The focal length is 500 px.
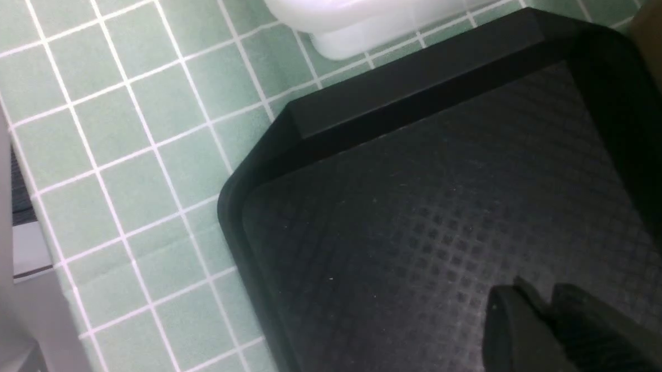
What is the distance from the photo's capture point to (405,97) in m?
0.314

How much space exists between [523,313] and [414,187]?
0.241 meters

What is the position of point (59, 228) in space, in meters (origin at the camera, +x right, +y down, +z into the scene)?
(-0.171, 0.027, 0.327)

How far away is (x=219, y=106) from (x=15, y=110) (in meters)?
0.130

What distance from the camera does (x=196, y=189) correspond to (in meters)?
0.332

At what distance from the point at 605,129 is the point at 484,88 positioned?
0.291ft

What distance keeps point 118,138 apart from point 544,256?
289 millimetres

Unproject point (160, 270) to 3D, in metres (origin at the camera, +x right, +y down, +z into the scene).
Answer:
(-0.108, 0.054, 0.325)

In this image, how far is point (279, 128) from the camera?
0.312 m

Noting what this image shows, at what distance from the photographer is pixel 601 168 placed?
13.28 inches

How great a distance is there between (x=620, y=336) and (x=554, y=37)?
0.939ft

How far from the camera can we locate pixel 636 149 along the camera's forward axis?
339 mm

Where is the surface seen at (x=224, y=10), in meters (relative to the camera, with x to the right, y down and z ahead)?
(-0.072, -0.119, 0.349)

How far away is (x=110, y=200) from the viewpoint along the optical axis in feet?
1.083

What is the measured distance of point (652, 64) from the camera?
328 millimetres

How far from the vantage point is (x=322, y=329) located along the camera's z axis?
0.319 meters

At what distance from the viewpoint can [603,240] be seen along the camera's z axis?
0.330 m

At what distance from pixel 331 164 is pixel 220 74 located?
0.314 feet
